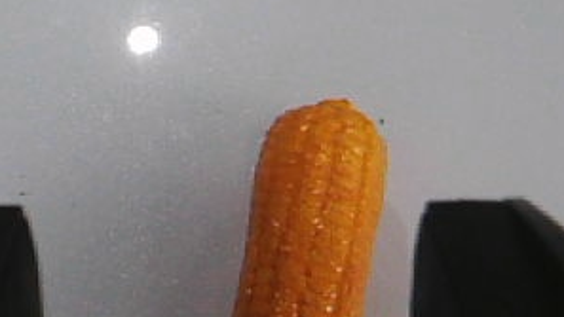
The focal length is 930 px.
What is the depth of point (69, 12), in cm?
40.3
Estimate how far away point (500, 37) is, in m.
0.38
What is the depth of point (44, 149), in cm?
37.0
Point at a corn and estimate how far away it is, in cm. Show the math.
Position in the image: (319, 171)
Endpoints: (237, 291), (361, 312)
Size in pixels = sqrt((361 - 237)**2 + (312 - 291)**2) = 126 px
Actual size ~ 3.9 cm
Depth = focal length * actual size / size in pixels = 930 * 3.9 / 126 = 28.8 cm
